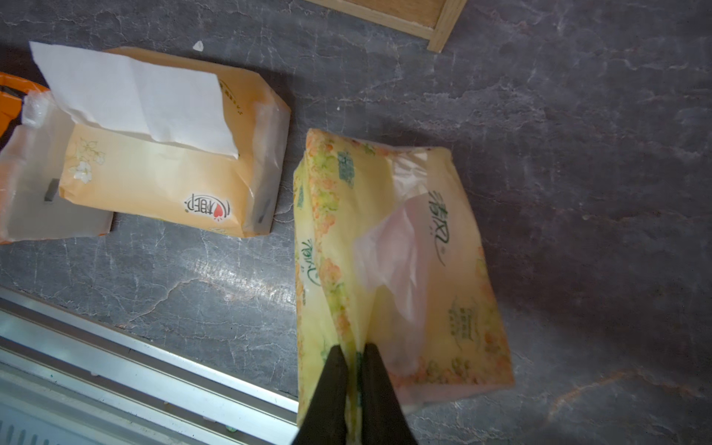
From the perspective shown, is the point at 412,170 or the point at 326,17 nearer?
the point at 412,170

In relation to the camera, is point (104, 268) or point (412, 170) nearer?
point (412, 170)

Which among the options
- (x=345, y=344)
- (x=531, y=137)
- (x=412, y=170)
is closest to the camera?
(x=345, y=344)

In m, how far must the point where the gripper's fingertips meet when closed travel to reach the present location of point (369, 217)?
0.052

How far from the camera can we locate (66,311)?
214 mm

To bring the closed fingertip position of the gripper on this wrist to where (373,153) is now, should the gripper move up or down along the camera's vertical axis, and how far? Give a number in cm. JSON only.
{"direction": "up", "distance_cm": 8.2}

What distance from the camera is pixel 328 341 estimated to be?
0.091 metres

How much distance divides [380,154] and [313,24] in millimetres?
142

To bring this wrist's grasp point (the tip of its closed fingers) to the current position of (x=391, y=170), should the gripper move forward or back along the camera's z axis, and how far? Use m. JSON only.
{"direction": "forward", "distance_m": 0.035}

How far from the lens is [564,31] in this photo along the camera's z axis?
19.7cm

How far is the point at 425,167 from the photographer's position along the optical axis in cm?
14.0

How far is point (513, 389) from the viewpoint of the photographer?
0.202m

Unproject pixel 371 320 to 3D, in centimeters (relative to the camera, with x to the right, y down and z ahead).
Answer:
(0.7, 3.4, 8.8)

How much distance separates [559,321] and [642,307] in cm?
6.5

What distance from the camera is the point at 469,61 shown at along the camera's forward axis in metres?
0.200

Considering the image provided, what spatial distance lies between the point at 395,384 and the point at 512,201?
6.81 inches

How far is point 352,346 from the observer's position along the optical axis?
0.081 metres

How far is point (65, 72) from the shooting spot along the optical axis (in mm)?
141

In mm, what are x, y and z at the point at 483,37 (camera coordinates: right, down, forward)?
(106, -134, 199)

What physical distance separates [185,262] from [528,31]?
330 mm

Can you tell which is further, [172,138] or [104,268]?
[104,268]

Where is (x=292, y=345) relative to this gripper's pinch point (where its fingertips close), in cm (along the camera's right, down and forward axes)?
(-5.0, 4.8, 11.2)

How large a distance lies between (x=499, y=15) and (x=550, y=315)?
0.228 meters

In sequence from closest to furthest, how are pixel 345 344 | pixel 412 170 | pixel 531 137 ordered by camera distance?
pixel 345 344, pixel 412 170, pixel 531 137

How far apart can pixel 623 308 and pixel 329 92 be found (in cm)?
28.7

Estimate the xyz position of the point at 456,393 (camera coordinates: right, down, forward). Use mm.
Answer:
(44, 69, 104)

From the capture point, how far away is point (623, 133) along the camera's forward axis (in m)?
0.197
